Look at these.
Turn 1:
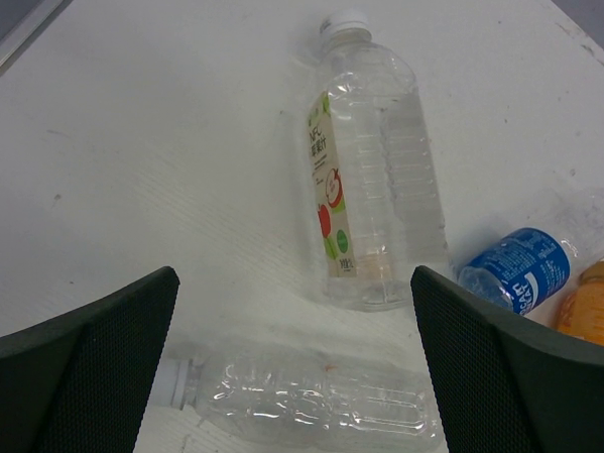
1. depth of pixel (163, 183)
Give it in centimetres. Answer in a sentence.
The camera sees pixel (163, 183) at a depth of 30.6 centimeters.
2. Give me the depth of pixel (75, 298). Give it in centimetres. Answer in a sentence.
The z-distance from the camera to pixel (75, 298) is 28.2 centimeters.
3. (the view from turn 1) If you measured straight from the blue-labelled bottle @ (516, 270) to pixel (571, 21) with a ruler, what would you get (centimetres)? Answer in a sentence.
distance from the blue-labelled bottle @ (516, 270) to pixel (571, 21) is roughly 32.7 centimeters
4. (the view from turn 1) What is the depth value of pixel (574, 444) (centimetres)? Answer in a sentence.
Pixel (574, 444) lies at roughly 6.2 centimeters from the camera.
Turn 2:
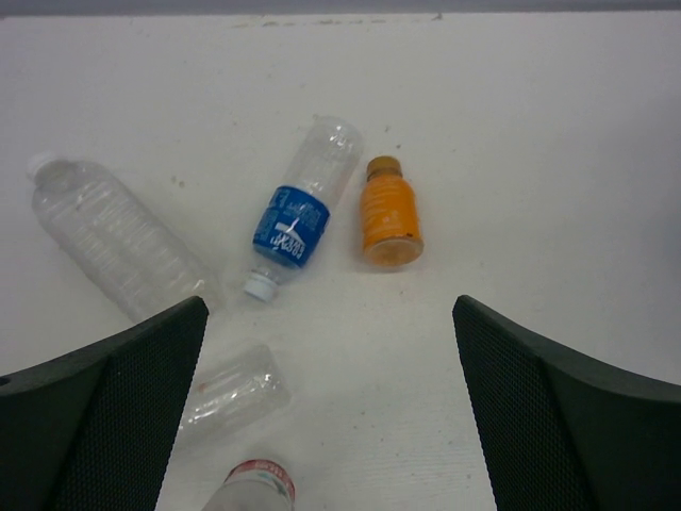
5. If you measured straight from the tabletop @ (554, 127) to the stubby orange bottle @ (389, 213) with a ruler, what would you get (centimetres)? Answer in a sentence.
A string stretched from the tabletop @ (554, 127) to the stubby orange bottle @ (389, 213) would measure 29.1 centimeters.
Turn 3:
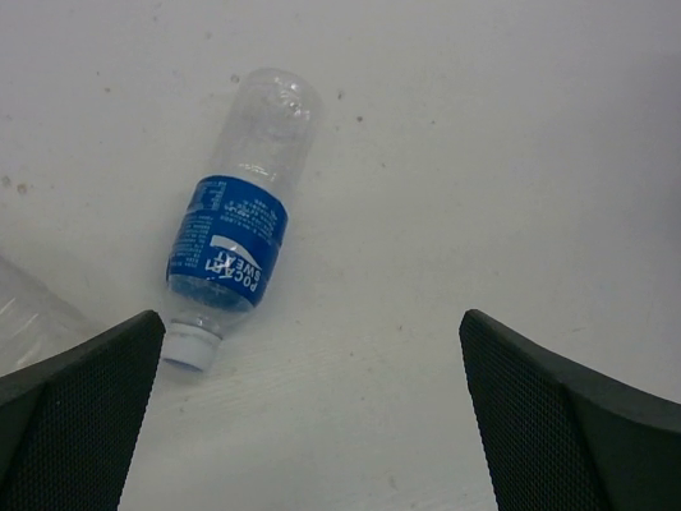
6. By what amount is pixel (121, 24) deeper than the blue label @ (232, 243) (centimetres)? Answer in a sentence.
The difference in camera distance, pixel (121, 24) minus the blue label @ (232, 243), is 10.5 centimeters.
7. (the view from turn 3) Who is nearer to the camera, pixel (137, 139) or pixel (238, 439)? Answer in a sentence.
In the depth comparison of pixel (137, 139) and pixel (238, 439), the closer one is pixel (238, 439).
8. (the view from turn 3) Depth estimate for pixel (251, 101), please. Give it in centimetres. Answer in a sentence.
Along the camera's viewing axis, pixel (251, 101) is 33.6 centimeters out.
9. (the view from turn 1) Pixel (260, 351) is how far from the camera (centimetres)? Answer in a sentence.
The distance from the camera to pixel (260, 351) is 31.0 centimeters.
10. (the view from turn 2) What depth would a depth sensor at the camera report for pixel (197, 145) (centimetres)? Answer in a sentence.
The image puts pixel (197, 145) at a depth of 48.6 centimeters.
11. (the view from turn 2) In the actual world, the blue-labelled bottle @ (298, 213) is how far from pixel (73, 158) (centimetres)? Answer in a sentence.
The blue-labelled bottle @ (298, 213) and pixel (73, 158) are 28.0 centimeters apart.
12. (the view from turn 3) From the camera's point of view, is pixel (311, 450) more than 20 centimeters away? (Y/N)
Y
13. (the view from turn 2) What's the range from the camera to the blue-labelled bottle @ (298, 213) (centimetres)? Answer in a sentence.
From the lens, the blue-labelled bottle @ (298, 213) is about 40.9 centimeters away.
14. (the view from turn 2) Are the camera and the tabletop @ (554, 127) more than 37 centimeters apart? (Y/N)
Y
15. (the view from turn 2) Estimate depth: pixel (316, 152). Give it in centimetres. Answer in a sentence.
From where the picture was taken, pixel (316, 152) is about 43.2 centimeters away.
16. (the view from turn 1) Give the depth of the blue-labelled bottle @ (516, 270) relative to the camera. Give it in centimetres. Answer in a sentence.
From where the picture was taken, the blue-labelled bottle @ (516, 270) is about 31.2 centimeters away.
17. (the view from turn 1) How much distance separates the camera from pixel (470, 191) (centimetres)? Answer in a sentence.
Pixel (470, 191) has a depth from the camera of 37.9 centimeters.
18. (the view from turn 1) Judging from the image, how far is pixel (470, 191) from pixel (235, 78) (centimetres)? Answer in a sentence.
Pixel (470, 191) and pixel (235, 78) sit about 24.2 centimeters from each other.
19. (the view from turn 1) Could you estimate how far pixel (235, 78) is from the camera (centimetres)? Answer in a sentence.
The distance between the lens and pixel (235, 78) is 33.0 centimeters.
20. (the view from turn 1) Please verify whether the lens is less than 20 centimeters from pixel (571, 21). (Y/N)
N
